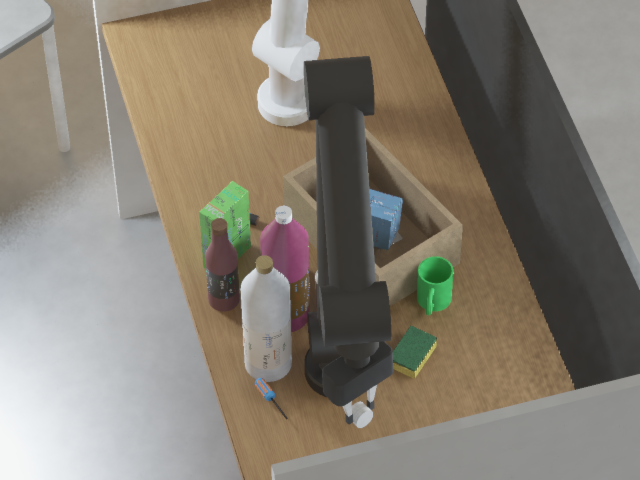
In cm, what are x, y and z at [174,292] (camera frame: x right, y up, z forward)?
(-33.0, -11.9, 522.5)

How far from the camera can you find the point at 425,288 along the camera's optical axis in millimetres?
4324

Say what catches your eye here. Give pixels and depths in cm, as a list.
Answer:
- bottle (266, 322): 412.6 cm
- mug (434, 284): 430.4 cm

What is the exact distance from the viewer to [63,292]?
17.149ft

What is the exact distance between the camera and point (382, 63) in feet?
15.605

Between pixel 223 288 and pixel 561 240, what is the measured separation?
0.667 m

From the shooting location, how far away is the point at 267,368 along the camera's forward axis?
4241 mm

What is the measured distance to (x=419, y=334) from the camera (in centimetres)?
430.4

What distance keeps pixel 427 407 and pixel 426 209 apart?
1.332 ft

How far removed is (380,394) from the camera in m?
4.258

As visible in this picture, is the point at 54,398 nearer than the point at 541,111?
No

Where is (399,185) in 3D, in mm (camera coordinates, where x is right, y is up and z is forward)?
(154, 105, 4463)

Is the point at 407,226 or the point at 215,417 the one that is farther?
the point at 215,417

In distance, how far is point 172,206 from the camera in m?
4.530

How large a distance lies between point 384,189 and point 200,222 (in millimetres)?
412

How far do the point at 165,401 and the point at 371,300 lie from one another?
1.560 metres

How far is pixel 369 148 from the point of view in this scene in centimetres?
449.3

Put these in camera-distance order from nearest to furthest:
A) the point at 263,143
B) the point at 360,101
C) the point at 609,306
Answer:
the point at 360,101 < the point at 609,306 < the point at 263,143
